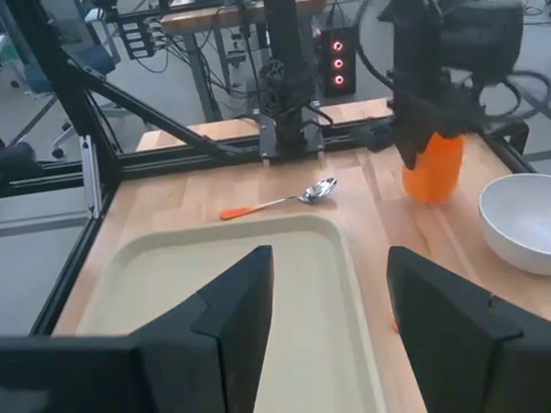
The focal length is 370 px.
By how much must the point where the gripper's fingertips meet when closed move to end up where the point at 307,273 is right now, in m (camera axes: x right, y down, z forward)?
(0.028, 0.074, 0.403)

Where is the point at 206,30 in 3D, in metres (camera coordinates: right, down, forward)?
(-0.327, -0.834, 1.777)

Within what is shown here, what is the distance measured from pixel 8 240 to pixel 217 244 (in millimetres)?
1930

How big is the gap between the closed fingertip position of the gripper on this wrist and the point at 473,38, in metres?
0.36

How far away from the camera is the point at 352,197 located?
24.42 inches

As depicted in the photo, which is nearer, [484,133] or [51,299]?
[51,299]

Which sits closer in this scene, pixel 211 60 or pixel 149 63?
pixel 211 60

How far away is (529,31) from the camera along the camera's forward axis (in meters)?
3.16

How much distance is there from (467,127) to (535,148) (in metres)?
1.99

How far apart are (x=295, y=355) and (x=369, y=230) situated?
223 millimetres

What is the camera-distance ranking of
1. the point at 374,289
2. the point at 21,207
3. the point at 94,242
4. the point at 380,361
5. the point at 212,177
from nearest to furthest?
the point at 380,361, the point at 374,289, the point at 94,242, the point at 212,177, the point at 21,207

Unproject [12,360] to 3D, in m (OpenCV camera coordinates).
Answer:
(-0.025, 0.015, 0.037)

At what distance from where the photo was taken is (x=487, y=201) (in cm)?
48.9

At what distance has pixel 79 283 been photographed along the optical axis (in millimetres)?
564

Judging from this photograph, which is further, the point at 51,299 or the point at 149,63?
the point at 149,63

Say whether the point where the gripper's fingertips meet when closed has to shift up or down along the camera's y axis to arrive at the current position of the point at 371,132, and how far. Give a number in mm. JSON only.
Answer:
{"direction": "up", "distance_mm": 106}

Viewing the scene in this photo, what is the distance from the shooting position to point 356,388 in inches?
15.30

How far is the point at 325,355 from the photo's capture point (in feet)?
1.39

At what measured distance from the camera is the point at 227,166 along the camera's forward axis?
2.432 ft

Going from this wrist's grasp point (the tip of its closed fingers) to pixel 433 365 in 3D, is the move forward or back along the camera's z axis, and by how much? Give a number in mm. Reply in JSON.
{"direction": "back", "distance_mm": 30}

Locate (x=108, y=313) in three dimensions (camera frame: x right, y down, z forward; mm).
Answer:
(-223, 144, 511)

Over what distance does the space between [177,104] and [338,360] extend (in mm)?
2329

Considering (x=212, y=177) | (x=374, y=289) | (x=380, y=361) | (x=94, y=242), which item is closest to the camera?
(x=380, y=361)

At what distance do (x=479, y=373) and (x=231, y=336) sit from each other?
0.04 m

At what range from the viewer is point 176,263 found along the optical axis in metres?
0.57

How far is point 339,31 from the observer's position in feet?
7.70

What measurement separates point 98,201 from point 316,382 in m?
0.49
